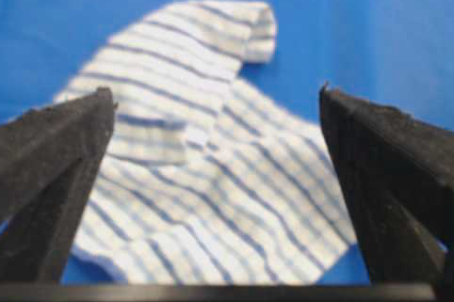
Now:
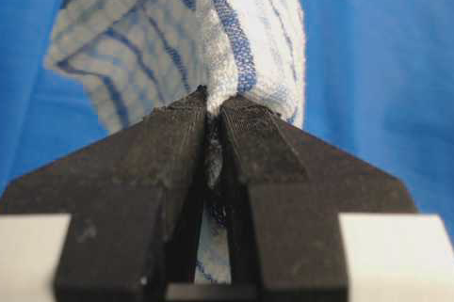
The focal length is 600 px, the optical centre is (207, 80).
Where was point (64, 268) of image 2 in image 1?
on the gripper
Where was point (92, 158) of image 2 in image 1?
on the gripper
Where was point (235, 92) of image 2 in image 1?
moved
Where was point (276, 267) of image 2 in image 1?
on the gripper
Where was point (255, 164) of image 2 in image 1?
on the gripper
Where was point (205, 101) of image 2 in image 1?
moved
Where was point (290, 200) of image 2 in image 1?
on the gripper
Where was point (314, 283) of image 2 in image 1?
on the gripper
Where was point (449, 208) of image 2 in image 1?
out of view
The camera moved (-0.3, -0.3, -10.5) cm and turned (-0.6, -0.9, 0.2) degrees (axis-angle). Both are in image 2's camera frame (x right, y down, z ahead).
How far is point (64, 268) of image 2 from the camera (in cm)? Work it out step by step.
Same point in image 1: it moves with the camera, so can't triangulate
Estimated depth ≈ 7.4 cm
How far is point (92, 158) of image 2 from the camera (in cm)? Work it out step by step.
Same point in image 1: it moves with the camera, so can't triangulate
Estimated depth ≈ 10.4 cm
